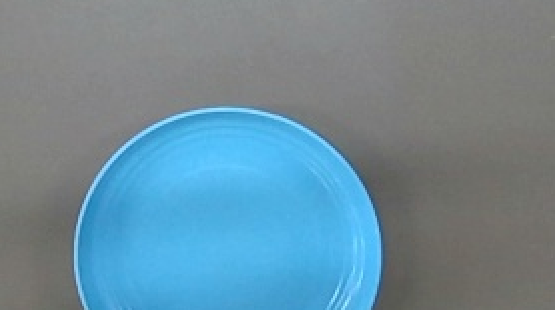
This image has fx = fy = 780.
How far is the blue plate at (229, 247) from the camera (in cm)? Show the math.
True span ≈ 19.6 cm
Edge pixels: (75, 255), (379, 255)
Span in the image = 379 - 75 = 304 px
Depth = focal length · true span / span in the image = 780 · 19.6 / 304 = 50.3 cm
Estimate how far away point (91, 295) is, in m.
0.51
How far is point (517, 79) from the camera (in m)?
0.50
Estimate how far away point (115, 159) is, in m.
0.48
